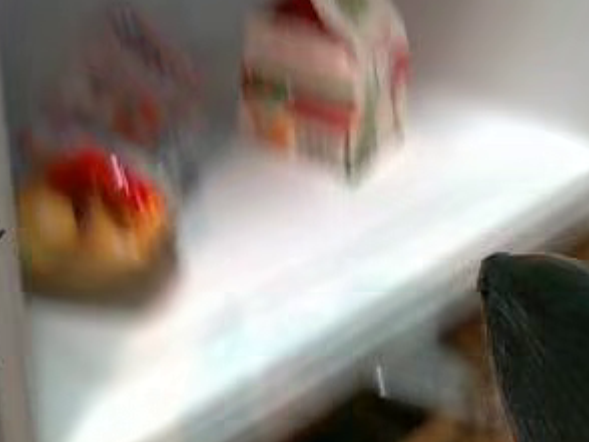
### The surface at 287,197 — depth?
376 mm

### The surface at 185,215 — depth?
349 mm

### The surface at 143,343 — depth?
281 mm

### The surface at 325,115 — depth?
400 mm

